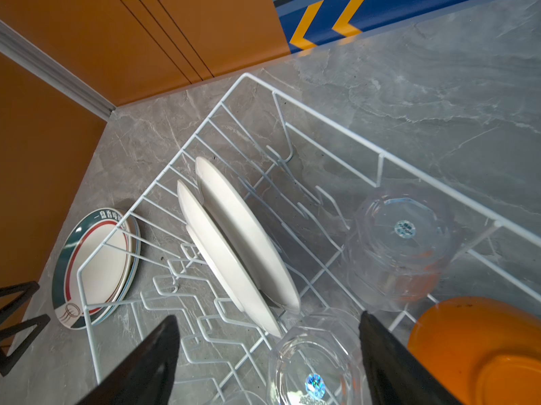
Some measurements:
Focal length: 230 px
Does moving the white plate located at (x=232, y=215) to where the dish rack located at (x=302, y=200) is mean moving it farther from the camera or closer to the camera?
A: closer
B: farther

B

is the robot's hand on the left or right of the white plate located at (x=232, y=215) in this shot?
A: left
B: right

B

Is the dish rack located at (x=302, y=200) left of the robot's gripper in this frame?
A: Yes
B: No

B

